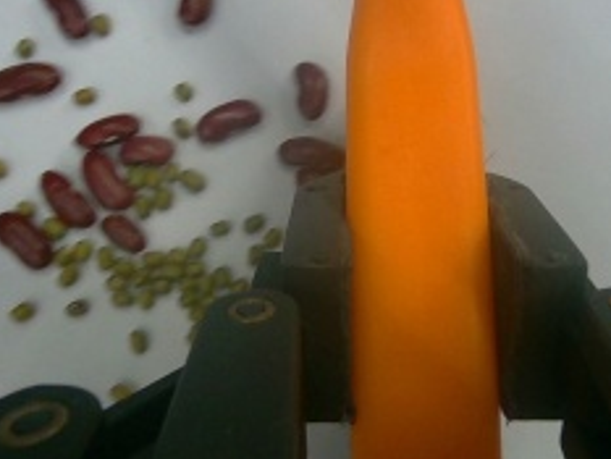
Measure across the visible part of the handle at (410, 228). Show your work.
Physical span ~ 2.1 cm
Edge pixels: (350, 229), (489, 227)
Span in the image = sqrt((489 - 350)**2 + (229 - 227)**2) = 139 px
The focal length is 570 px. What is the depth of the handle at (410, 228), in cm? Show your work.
Distance from the camera = focal length * physical span / span in the image = 570 * 2.1 / 139 = 8.6 cm
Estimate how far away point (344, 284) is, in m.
0.08
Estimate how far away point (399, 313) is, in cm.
8.2
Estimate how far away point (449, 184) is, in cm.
8.4
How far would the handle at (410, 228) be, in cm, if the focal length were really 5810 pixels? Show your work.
Distance from the camera = focal length * physical span / span in the image = 5810 * 2.1 / 139 = 87.8 cm
